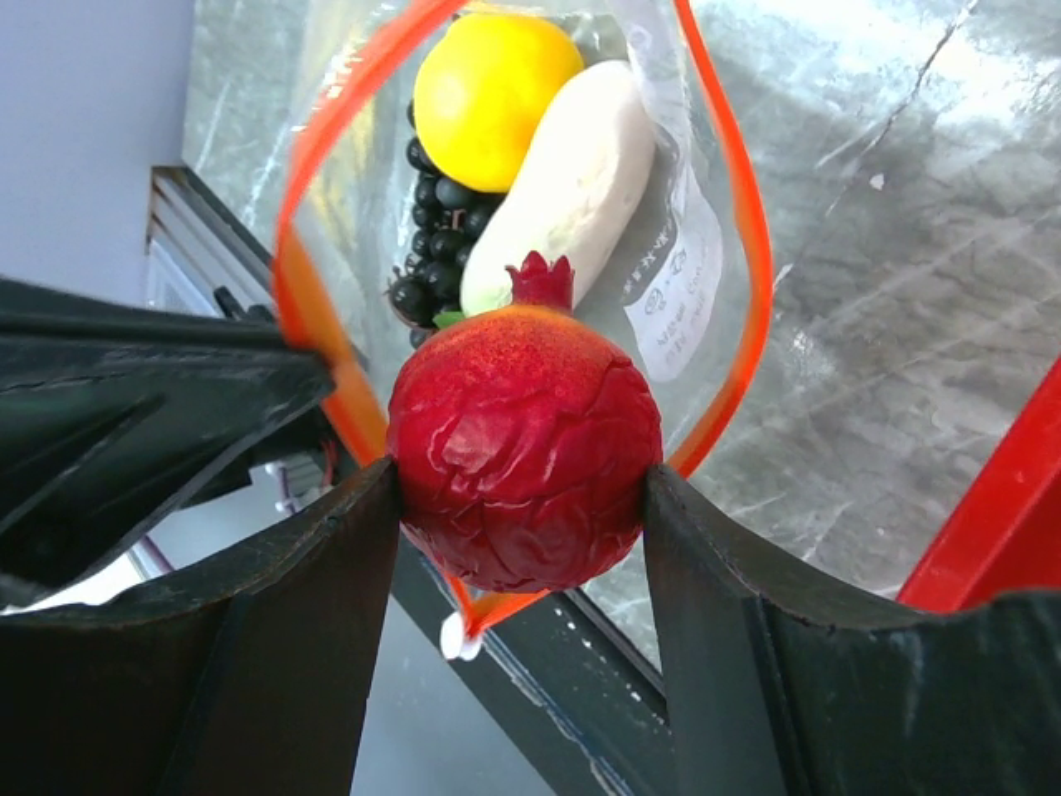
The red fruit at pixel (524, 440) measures 5.9 cm across.
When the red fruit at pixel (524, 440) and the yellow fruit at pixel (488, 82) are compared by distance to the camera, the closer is the red fruit.
